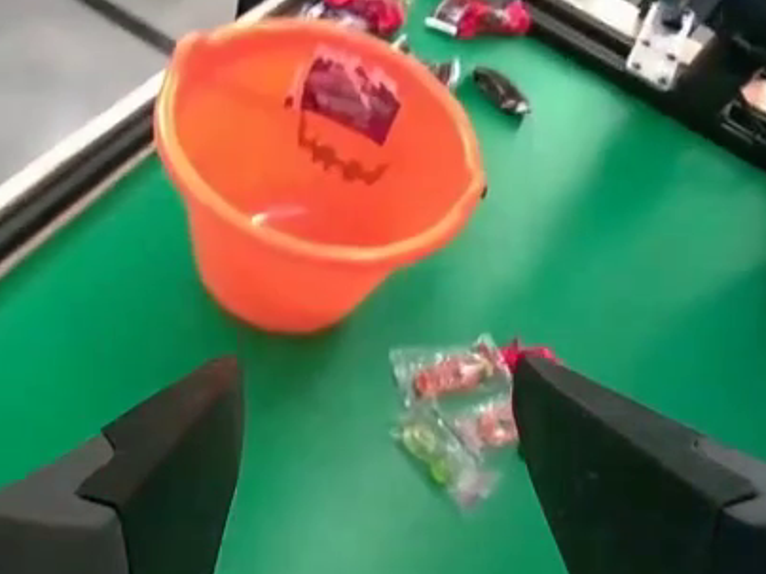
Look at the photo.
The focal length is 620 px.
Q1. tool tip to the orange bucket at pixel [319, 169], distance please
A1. ~31.8 centimetres.

